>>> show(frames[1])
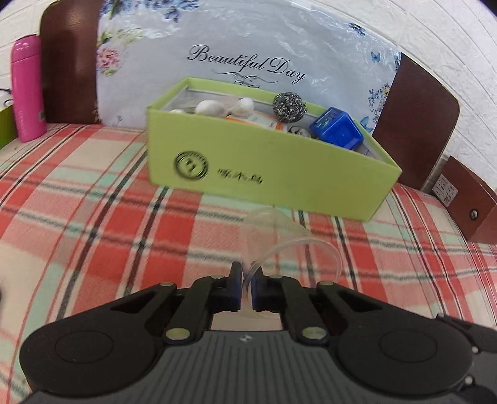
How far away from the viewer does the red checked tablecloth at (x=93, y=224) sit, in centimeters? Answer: 18.4
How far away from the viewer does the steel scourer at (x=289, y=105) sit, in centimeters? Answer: 26.9
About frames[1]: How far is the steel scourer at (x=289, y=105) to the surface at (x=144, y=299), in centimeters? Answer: 27.1
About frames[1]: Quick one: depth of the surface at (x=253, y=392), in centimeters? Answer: 3.9
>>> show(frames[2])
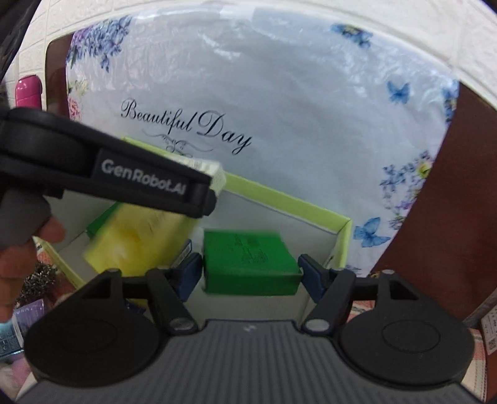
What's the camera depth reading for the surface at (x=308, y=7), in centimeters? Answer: 13.7
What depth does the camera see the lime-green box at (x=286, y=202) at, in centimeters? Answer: 20.7
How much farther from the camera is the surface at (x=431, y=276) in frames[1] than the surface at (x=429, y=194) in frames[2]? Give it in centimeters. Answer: 8.2
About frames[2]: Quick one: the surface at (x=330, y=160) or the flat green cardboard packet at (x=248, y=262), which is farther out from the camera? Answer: surface at (x=330, y=160)
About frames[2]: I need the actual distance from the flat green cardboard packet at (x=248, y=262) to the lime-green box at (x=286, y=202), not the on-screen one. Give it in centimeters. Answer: 9.7
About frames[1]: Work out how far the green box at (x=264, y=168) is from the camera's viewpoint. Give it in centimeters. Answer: 22.3
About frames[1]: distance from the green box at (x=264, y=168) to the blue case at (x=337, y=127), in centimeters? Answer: 14.8
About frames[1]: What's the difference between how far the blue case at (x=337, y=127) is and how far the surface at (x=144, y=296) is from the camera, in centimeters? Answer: 20.8
